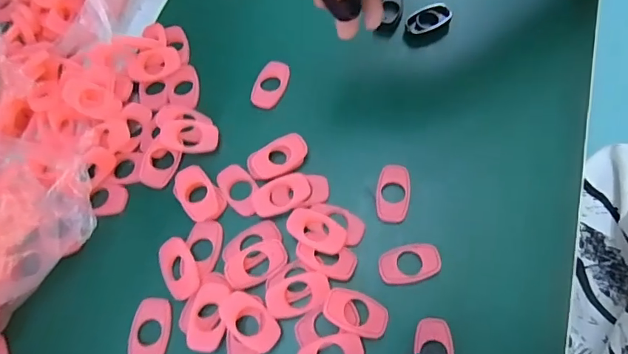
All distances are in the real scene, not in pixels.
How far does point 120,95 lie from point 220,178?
0.299 ft

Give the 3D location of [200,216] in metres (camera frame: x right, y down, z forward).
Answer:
(-0.062, 0.022, 0.257)

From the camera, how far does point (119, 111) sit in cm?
28.7

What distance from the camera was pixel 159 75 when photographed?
0.299 m

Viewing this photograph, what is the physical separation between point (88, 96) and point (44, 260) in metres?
0.096

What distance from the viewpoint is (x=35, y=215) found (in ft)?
0.859

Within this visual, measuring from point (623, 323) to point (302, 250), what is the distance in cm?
23.3

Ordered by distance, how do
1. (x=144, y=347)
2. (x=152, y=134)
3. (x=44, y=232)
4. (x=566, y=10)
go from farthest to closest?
(x=566, y=10)
(x=152, y=134)
(x=44, y=232)
(x=144, y=347)

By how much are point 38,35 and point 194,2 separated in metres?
0.105

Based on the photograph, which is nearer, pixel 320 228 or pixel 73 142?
pixel 320 228

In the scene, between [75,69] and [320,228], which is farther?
[75,69]

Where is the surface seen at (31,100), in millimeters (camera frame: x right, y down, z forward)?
(-167, -46, 284)

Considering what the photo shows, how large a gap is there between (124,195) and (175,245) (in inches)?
1.94

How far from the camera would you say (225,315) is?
0.231m

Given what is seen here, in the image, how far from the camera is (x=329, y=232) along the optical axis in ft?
0.804

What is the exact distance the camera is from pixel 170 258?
0.249 m

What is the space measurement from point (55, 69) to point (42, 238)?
112 millimetres

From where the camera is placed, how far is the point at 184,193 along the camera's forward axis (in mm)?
262

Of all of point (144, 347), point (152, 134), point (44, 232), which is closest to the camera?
point (144, 347)

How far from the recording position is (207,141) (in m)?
0.276

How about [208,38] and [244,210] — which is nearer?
[244,210]

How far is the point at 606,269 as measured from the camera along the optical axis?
0.343 m

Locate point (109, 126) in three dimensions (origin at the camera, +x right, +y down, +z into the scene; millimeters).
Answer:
(-120, -30, 278)
